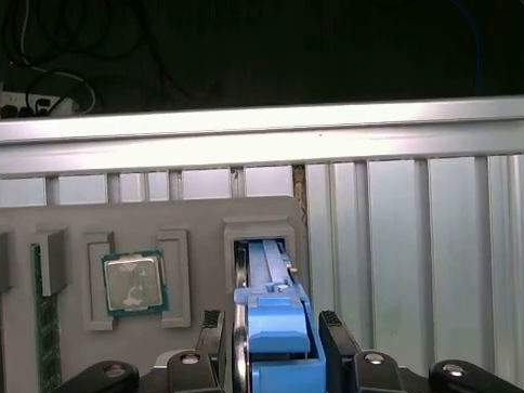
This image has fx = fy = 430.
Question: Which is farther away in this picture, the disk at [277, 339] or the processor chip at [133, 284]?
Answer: The processor chip is farther.

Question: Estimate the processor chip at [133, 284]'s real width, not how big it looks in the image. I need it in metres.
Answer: 0.037 metres, roughly.

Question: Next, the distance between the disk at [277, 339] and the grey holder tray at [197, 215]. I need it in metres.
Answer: I get 0.156 metres.

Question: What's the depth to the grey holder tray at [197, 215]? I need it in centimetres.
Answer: Around 26.8 centimetres.

